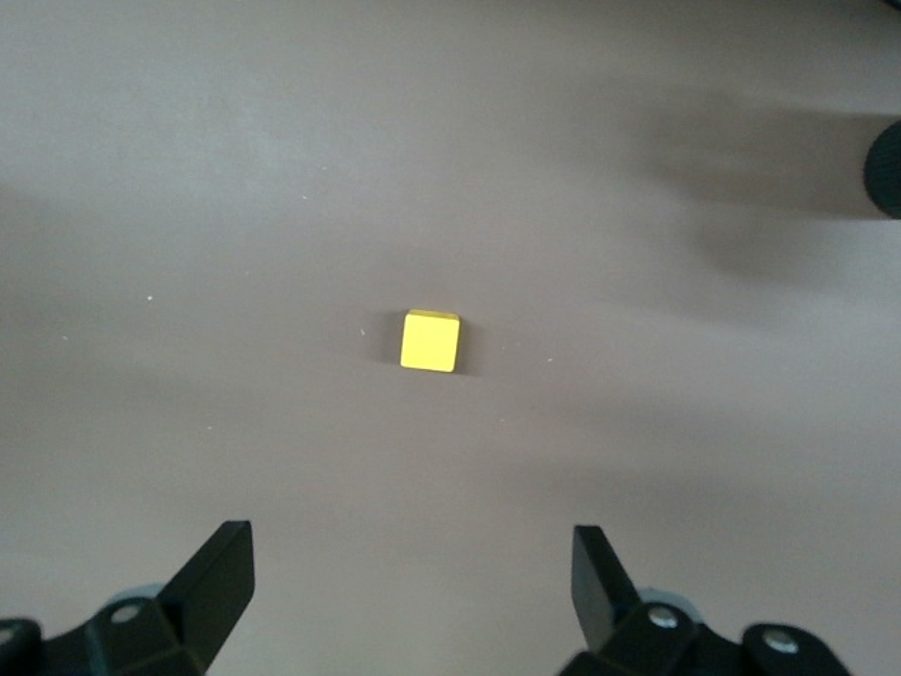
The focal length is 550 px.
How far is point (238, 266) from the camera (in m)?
0.55
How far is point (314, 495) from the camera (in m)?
0.59
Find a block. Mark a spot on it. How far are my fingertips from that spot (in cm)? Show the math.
Where the fingertips would meet: pixel (418, 538), depth ≈ 16.4 cm
Block: pixel (430, 341), depth ≈ 50.4 cm
Forward = object depth - fingertip depth = 50.4 - 16.4 = 34.0 cm
Right of the fingertips ≈ -1.1 cm
Down from the fingertips ≈ -5.9 cm
Total distance = √(forward² + right² + down²) = √(34.0² + (-1.1)² + (-5.9)²) = 34.5 cm
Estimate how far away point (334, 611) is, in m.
0.61
